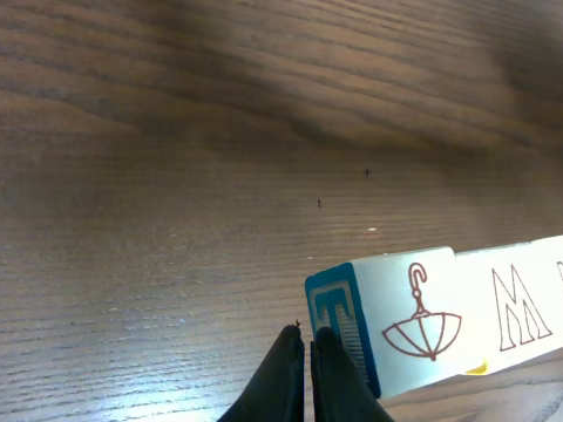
(1) How far is the spot at column 252, row 269 to the spot at column 54, row 376, in meters?
Solution: ~0.099 m
(2) If you stretched a string from the spot at column 271, row 393 straight to the spot at column 106, row 211, how long would it be, in meters?
Solution: ~0.150 m
(3) In terms of distance from the camera, by what margin does the spot at column 54, row 376 exceed the spot at column 271, row 393, in meters?
Solution: ~0.111 m
(4) Estimate the distance between the camera and the spot at column 106, row 211. Answer in meters.
Solution: ~0.185 m
(5) what is distance of the spot at column 130, row 233 to the camera
Answer in meters.
Solution: ~0.188 m
(6) Who's closer to the camera, the spot at column 252, row 269 or the spot at column 43, row 311?
Solution: The spot at column 43, row 311
